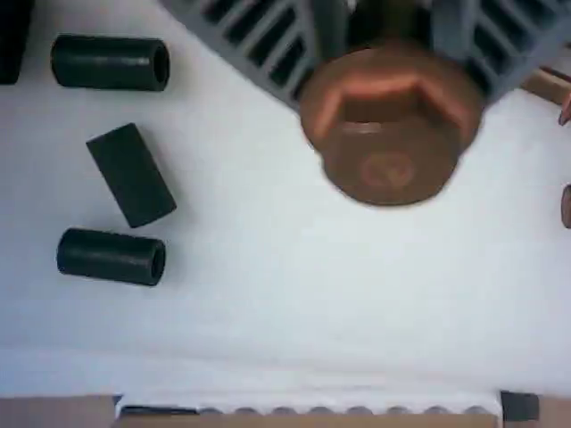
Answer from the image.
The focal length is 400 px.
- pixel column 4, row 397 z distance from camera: 24.0 centimetres
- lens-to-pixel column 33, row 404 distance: 24.1 centimetres
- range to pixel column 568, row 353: 26.2 centimetres
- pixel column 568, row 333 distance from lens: 26.4 centimetres
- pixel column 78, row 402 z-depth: 24.3 centimetres
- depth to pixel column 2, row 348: 25.2 centimetres
